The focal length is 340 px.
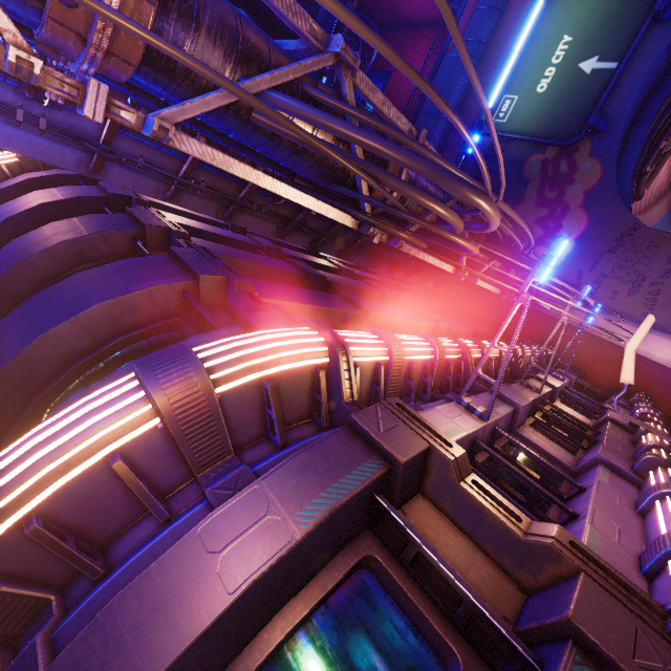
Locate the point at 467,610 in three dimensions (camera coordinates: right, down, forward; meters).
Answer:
(1.03, 2.16, 2.63)

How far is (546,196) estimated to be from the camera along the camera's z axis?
61.9 ft

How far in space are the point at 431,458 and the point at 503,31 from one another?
30698 mm

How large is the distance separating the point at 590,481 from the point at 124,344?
811 centimetres

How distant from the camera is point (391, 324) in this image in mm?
10914

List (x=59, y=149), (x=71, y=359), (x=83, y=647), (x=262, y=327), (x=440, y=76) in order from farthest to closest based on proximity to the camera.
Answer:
1. (x=440, y=76)
2. (x=59, y=149)
3. (x=71, y=359)
4. (x=262, y=327)
5. (x=83, y=647)

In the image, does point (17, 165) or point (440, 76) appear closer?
point (17, 165)

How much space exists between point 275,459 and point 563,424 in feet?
31.4

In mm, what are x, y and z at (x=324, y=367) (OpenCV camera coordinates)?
(-152, 443, 4645)

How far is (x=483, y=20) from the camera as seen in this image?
22.9 m

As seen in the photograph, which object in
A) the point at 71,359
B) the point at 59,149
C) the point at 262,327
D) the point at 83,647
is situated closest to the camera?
the point at 83,647

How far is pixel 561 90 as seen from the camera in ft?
59.2

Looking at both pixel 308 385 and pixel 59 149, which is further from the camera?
pixel 59 149

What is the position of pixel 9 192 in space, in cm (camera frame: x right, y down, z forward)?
(-997, -438, 1027)

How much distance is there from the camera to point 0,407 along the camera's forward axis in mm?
4938

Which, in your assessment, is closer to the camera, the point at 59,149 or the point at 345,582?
the point at 345,582

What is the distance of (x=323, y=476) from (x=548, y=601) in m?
2.03

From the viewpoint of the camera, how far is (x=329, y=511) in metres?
2.84

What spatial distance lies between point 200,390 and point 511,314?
5.01 meters

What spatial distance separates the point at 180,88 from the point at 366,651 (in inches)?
238

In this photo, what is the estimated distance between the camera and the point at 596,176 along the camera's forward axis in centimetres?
1745

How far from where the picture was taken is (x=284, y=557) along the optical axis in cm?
261

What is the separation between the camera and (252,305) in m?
5.78
